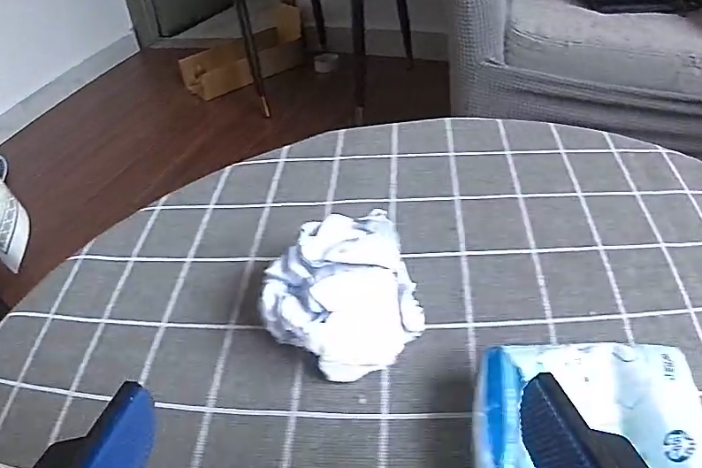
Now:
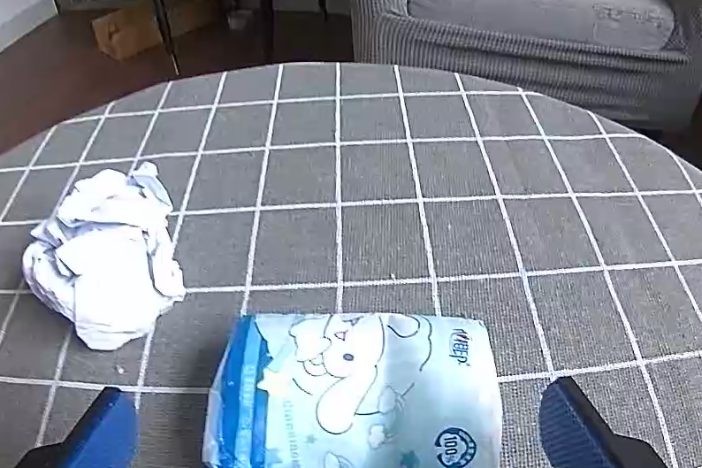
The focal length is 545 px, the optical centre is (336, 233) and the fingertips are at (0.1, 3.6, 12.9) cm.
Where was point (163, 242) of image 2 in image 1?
[406, 283]
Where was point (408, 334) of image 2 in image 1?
[631, 359]
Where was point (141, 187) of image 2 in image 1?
[369, 231]
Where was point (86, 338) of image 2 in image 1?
[327, 371]
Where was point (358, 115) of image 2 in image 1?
[530, 170]
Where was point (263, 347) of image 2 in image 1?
[517, 373]
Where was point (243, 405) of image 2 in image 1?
[507, 423]
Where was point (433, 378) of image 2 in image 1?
[654, 393]
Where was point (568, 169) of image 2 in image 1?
out of view
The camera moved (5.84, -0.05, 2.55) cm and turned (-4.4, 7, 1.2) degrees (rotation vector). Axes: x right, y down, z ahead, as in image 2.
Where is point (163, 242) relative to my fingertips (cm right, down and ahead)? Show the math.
In image 1: (406, 283)
Lens distortion: small
With the camera's turn undone = (406, 283) rotated by (4.4, -7, -1.2) degrees = (339, 240)
Parallax in x = 339 − 163 = 176 px
Pixels from centre = 339 − 336 = 3 px
Depth = (focal length × move right − pixels from centre × move ahead) / parallax = (545 × 5.84 − 3 × 2.55) / 176 = (3182.8 − 7.65) / 176 = 3175.15 / 176 = 18.0 cm
Right of the camera ≈ -6.0 cm
Down from the camera ≈ 0.3 cm
From the fingertips = (right, down, depth) − fingertips = (-6.0, 0.3, 18.0) − (0.1, 3.6, 12.9) = (-6.1, -3.3, 5.1) cm
Between the fingers? no
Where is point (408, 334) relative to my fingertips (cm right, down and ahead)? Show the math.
In image 1: (631, 359)
Lens distortion: too large to triangulate
Depth ≈ 14.6 cm
Right of the camera = (x − centre x) × depth / focal length = (408 − 336) × 14.6 / 545 = 1.9 cm
Down from the camera = (y − centre y) × depth / focal length = (334 − 233) × 14.6 / 545 = 2.7 cm
From the fingertips = (right, down, depth) − fingertips = (1.9, 2.7, 14.6) − (0.1, 3.6, 12.9) = (1.8, -0.9, 1.7) cm
Between the fingers? no
